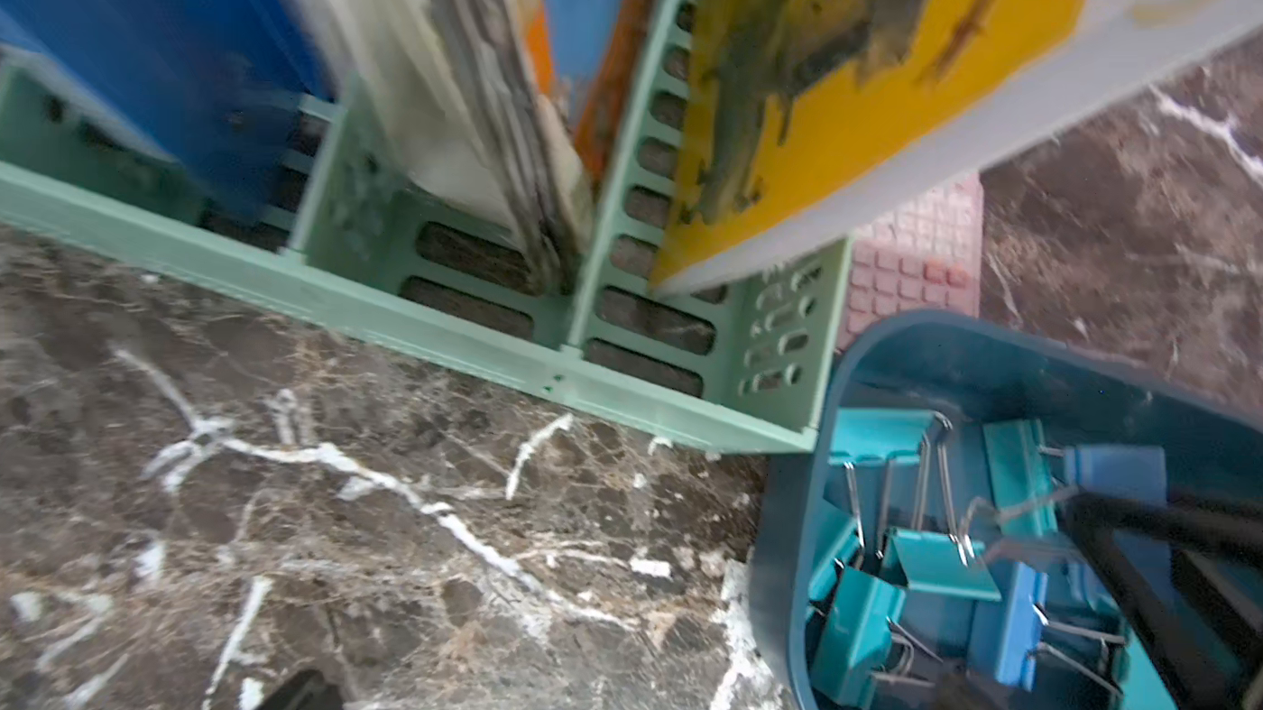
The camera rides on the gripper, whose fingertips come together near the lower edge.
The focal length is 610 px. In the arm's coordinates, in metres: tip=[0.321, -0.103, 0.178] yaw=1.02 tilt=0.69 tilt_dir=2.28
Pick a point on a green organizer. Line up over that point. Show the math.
Green organizer: pixel (553, 359)
Going straight down, the gripper lands at: (531, 565)
Offset right in the picture ≈ -0.003 m
Offset up in the picture ≈ 0.065 m
Picture right, in the arm's axes = (cos(yaw), sin(yaw)) = (cos(1.02), sin(1.02)) = (0.523, 0.852)
Picture up, in the arm's axes = (-sin(yaw), cos(yaw)) = (-0.852, 0.523)
Move = offset right * picture right + offset up * picture up = -0.003 * (0.523, 0.852) + 0.065 * (-0.852, 0.523) = (-0.057, 0.031) m
Target = tip + move = (0.321, -0.103) + (-0.057, 0.031) = (0.264, -0.072) m
Length of the move = sqrt((-0.057)^2 + 0.031^2) = 0.065 m
Lined up to begin with (within 0.02 m)? 0.065 >= 0.02, so no
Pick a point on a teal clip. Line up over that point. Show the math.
Teal clip: pixel (854, 649)
Going straight down, the gripper lands at: (531, 565)
Offset right in the picture ≈ 0.136 m
Offset up in the picture ≈ -0.035 m
Picture right, in the arm's axes = (cos(yaw), sin(yaw)) = (cos(1.02), sin(1.02)) = (0.523, 0.852)
Picture up, in the arm's axes = (-sin(yaw), cos(yaw)) = (-0.852, 0.523)
Move = offset right * picture right + offset up * picture up = 0.136 * (0.523, 0.852) + (-0.035) * (-0.852, 0.523) = (0.101, 0.098) m
Target = tip + move = (0.321, -0.103) + (0.101, 0.098) = (0.422, -0.005) m
Length of the move = sqrt(0.101^2 + 0.098^2) = 0.141 m
Lined up to begin with (within 0.02 m)? 0.141 >= 0.02, so no
